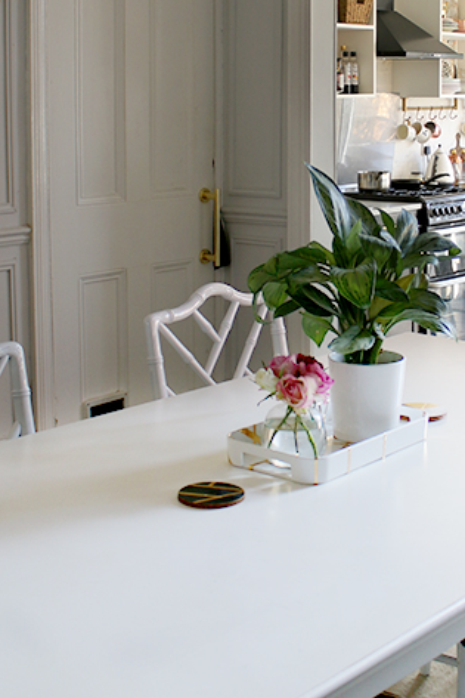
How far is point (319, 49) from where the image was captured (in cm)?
434

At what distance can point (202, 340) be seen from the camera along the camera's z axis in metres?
4.62

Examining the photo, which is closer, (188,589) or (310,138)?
(188,589)

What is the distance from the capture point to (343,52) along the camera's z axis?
5.68 meters

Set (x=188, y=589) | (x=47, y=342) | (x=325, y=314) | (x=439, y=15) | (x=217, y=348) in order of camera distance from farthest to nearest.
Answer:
(x=439, y=15) → (x=47, y=342) → (x=217, y=348) → (x=325, y=314) → (x=188, y=589)

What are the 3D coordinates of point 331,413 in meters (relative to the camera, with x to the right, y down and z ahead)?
(0.18, 0.11, 2.09)

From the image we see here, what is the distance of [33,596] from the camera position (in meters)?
1.51

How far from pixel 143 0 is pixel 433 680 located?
2.63 metres

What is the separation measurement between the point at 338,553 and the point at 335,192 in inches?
27.6

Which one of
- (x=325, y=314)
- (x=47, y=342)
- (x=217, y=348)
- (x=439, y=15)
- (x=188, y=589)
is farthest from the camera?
(x=439, y=15)

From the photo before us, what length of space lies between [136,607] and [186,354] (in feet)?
4.05

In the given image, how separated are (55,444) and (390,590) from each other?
845 mm

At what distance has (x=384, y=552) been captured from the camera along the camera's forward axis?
161 centimetres

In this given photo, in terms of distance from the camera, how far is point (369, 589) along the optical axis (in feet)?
4.91

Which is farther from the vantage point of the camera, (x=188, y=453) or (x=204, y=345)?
(x=204, y=345)

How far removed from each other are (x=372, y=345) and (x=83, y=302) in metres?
2.35

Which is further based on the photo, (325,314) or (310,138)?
(310,138)

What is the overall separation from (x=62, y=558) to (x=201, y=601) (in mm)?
241

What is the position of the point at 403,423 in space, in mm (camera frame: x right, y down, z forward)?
(306, 133, 2077)

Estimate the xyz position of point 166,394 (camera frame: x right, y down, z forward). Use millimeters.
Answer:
(-145, 97, 2609)

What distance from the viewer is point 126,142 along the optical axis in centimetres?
429

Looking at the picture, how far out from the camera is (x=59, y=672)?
1324 millimetres

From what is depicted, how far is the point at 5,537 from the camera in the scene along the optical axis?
1.71 metres
